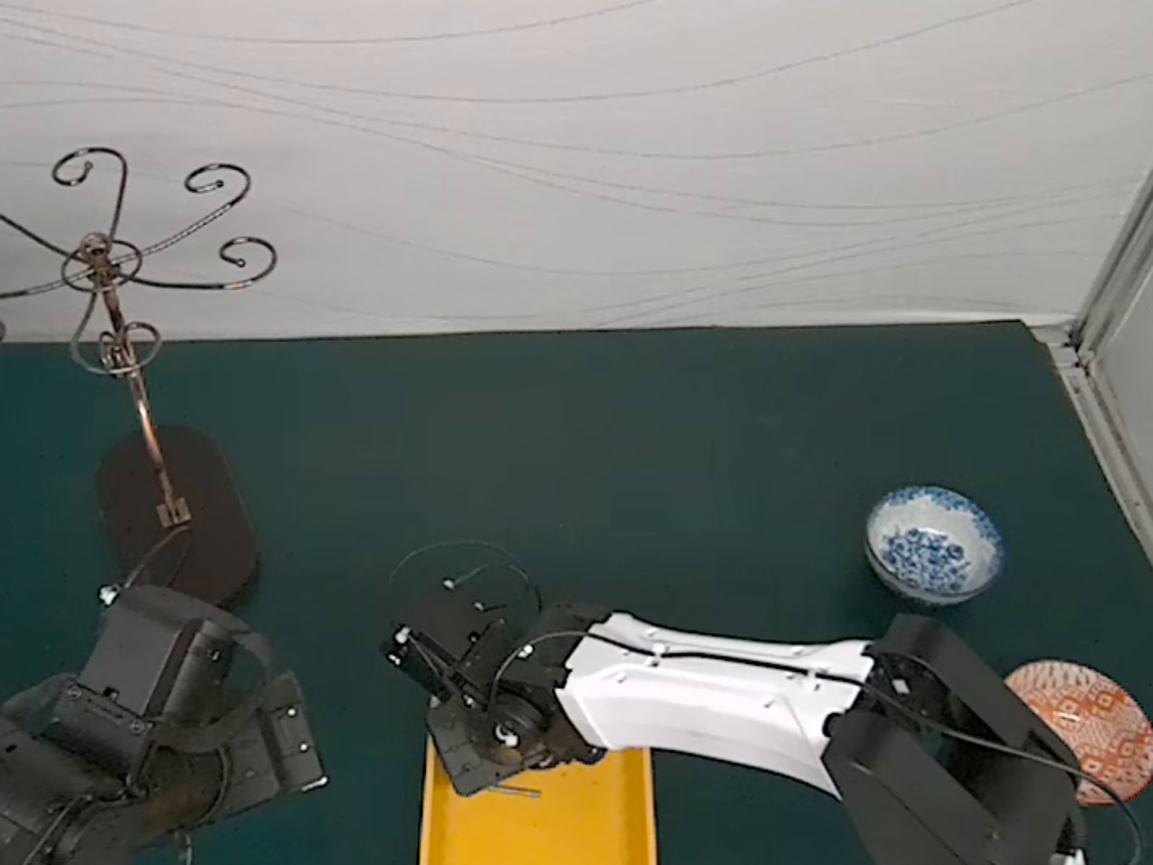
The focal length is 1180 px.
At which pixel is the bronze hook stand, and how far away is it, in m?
(178, 517), 1.072 m
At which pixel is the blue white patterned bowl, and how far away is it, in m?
(936, 546), 1.058 m
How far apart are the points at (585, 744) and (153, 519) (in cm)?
54.0
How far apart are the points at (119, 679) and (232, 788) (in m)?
0.139
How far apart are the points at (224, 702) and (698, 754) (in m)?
0.263
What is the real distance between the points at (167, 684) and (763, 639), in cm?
30.6
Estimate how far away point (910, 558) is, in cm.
105.9
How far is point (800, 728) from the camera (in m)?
0.548
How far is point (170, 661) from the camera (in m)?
0.552
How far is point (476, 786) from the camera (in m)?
0.837
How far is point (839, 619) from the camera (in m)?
1.101
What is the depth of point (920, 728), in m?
0.586
